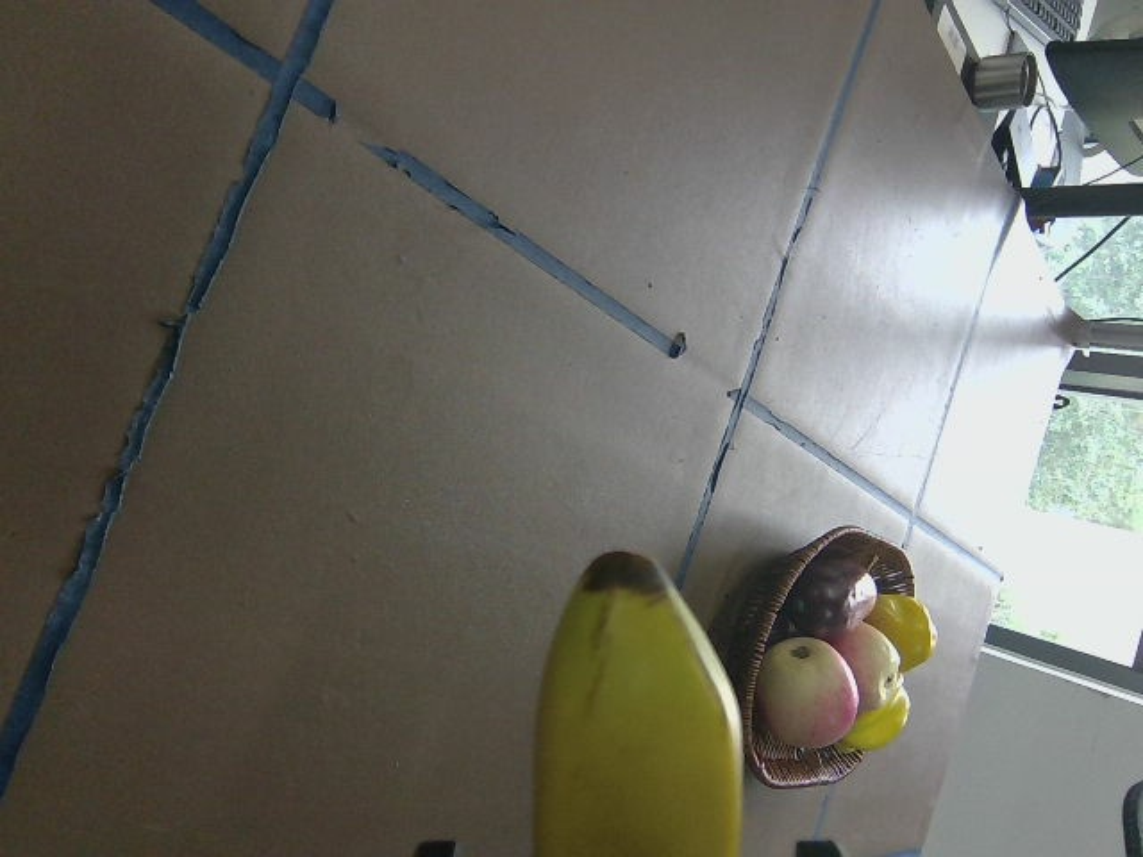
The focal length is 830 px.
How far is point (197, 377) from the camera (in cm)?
33.5
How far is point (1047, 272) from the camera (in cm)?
110.5
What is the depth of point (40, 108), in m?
0.28
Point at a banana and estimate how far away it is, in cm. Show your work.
Pixel: (636, 723)
Opposite edges: (540, 704), (736, 704)
Size in the image = 736 - 540 = 196 px
Real size: about 3.2 cm
Distance from the camera = focal length * real size / size in the image = 830 * 3.2 / 196 = 13.6 cm
